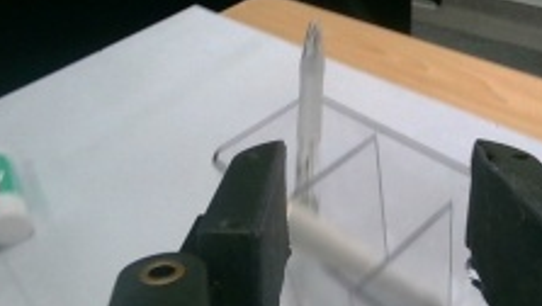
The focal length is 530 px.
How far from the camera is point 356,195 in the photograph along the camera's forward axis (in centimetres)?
23.8

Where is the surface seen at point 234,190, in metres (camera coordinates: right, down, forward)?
(-0.006, 0.006, 0.087)

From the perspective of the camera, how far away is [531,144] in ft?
1.118

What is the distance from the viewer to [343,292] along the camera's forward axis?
18.7 cm

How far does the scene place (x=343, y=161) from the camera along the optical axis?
0.731 ft

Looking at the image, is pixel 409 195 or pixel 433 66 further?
pixel 433 66

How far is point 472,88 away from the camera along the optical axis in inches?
17.24

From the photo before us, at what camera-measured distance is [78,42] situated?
111.0 cm

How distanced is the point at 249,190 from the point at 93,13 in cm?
111.7

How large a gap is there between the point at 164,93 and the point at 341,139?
28.1 cm

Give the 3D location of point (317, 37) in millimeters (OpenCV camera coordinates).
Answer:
(22, -52, 239)

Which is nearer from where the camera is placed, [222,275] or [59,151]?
[222,275]

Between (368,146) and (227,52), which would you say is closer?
(368,146)

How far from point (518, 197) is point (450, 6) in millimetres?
2014

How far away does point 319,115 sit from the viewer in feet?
0.811

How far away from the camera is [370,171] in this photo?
0.236 metres

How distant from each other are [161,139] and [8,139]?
0.472ft
